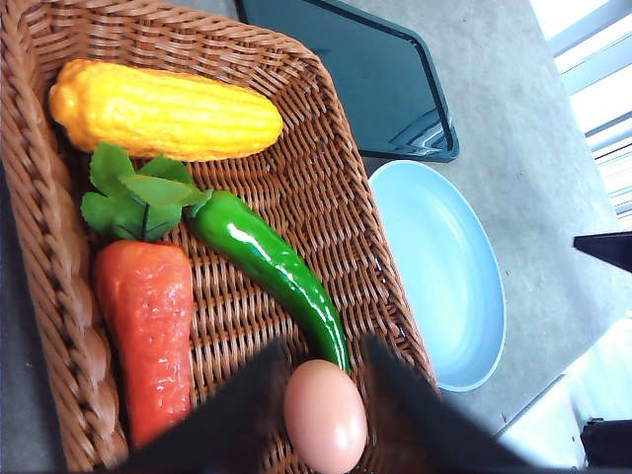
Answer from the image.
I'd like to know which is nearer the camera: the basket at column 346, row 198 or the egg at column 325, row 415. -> the egg
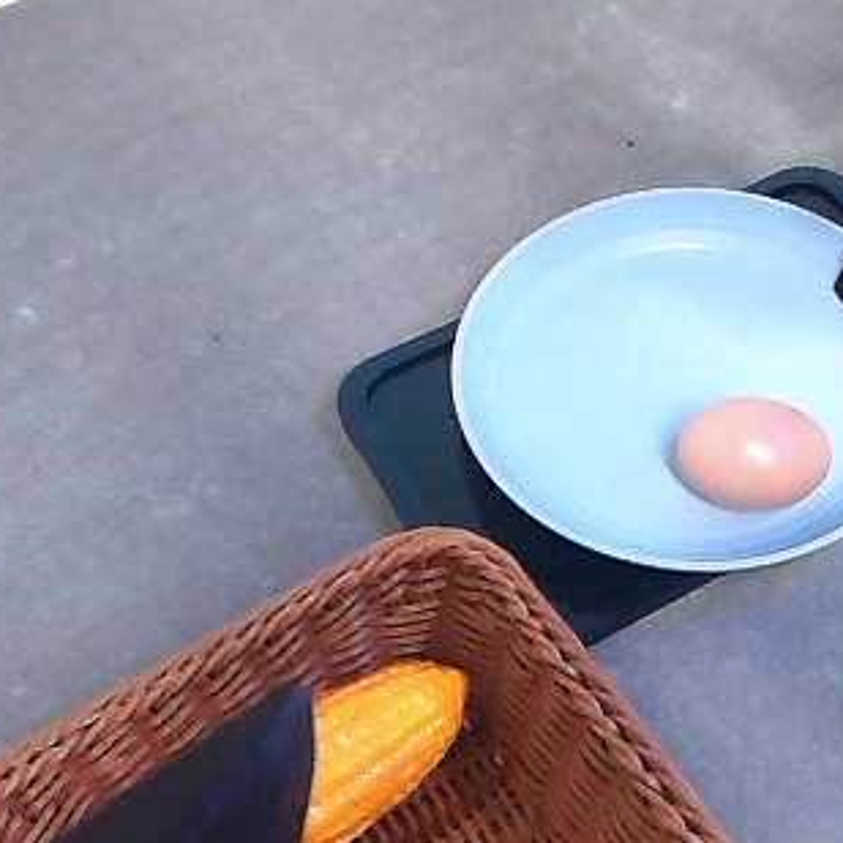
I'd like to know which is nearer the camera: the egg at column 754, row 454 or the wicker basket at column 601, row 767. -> the wicker basket
